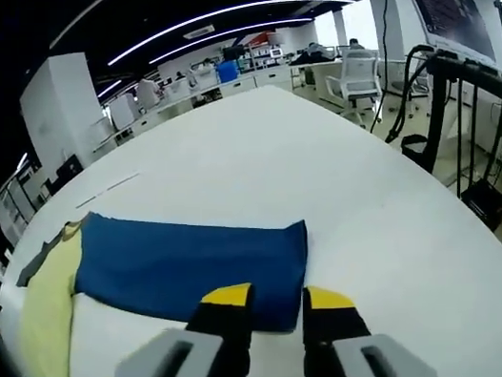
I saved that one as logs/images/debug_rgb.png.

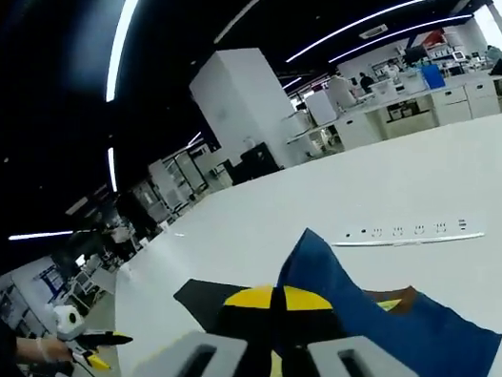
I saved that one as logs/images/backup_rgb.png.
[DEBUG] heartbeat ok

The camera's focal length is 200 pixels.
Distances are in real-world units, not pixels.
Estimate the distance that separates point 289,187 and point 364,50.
Approximately 626.4 centimetres.
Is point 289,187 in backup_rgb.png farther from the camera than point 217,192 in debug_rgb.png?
Yep.
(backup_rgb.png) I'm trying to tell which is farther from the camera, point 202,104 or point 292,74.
Point 292,74.
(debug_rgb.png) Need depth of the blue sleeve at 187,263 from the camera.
Approximately 18.5 centimetres.
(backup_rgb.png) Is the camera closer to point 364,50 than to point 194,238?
Nope.
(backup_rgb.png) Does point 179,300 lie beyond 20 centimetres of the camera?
Yep.
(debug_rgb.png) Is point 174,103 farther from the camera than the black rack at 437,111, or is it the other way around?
Point 174,103.
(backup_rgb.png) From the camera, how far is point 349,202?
Approximately 47.0 centimetres.
